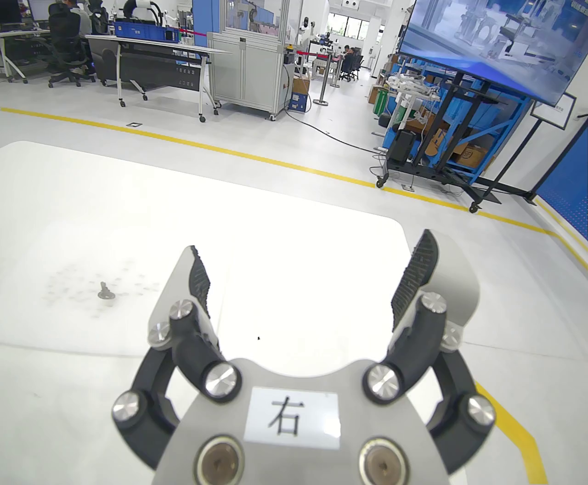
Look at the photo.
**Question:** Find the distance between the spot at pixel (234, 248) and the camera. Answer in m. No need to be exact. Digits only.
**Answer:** 0.4

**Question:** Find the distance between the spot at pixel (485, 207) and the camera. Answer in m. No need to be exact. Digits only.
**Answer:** 2.2

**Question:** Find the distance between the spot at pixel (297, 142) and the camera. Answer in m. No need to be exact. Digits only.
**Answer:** 2.7

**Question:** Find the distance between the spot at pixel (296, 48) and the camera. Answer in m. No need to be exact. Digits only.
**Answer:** 3.1

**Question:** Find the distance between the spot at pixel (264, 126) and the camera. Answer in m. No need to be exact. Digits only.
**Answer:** 2.9

